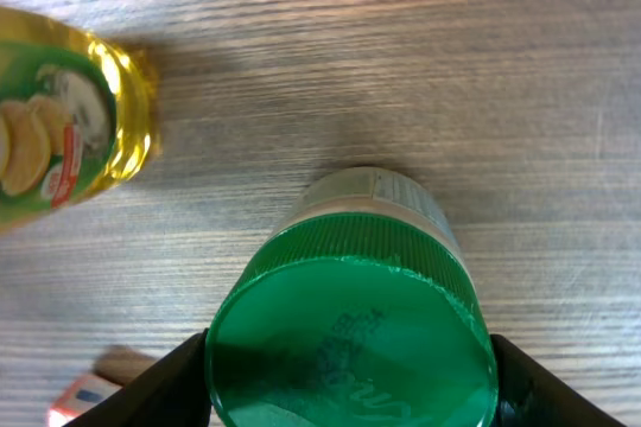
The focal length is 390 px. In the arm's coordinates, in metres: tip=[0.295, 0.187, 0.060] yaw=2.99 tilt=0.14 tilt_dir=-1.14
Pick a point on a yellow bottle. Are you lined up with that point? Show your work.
Yellow bottle: at (64, 136)
Spot straight below the gripper: (348, 353)
Gap right in the image ≈ -0.088 m
Gap up in the image ≈ 0.048 m
Image right, in the arm's axes = (cos(yaw), sin(yaw)) = (cos(2.99), sin(2.99)) = (-0.989, 0.151)
Image up, in the arm's axes = (-sin(yaw), cos(yaw)) = (-0.151, -0.989)
Move = gap right × image right + gap up × image up = -0.088 × (-0.989, 0.151) + 0.048 × (-0.151, -0.989) = (0.080, -0.061) m
Target = tip + move = (0.295, 0.187) + (0.080, -0.061) = (0.375, 0.126) m
Length of the move = √(0.080² + (-0.061)²) = 0.101 m
Lined up (within 0.02 m)? 0.101 ≥ 0.02, so no
